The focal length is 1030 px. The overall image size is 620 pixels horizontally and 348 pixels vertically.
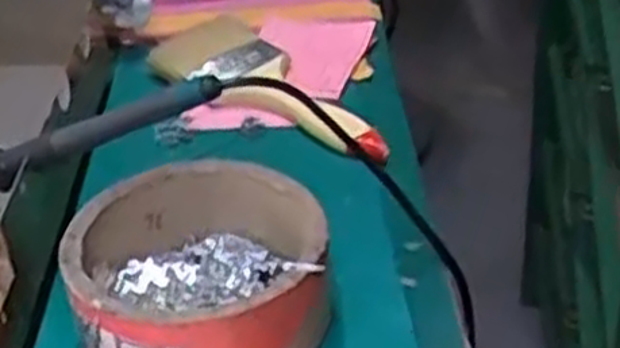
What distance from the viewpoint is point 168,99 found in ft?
1.579

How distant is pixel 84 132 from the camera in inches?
19.80

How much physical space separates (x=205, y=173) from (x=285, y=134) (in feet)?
0.400

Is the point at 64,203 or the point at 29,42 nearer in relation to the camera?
the point at 64,203

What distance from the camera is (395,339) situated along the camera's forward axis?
1.585ft

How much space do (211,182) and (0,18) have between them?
24.3cm

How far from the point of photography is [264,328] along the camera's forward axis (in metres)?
0.437

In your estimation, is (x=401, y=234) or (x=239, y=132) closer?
(x=401, y=234)

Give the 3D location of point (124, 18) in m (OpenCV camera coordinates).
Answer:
(-0.130, -0.110, 0.721)

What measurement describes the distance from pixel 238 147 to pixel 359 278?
0.143 m

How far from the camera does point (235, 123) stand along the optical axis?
647mm

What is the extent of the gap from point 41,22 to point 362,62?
215mm

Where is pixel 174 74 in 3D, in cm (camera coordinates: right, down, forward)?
(-9.1, -6.7, 69.1)

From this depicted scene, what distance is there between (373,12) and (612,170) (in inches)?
10.88

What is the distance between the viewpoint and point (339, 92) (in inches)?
26.84

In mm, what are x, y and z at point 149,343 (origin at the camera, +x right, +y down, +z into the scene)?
(-69, 72, 438)

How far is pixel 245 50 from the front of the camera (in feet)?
2.267

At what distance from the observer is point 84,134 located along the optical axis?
503 mm

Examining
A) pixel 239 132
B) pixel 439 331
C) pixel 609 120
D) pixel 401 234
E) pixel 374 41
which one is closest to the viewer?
pixel 439 331

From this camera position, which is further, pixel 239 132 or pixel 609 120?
pixel 609 120

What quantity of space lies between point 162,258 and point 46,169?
74mm

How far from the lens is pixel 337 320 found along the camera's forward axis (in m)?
0.484

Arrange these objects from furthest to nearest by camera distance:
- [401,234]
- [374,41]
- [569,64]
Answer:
[569,64] > [374,41] > [401,234]
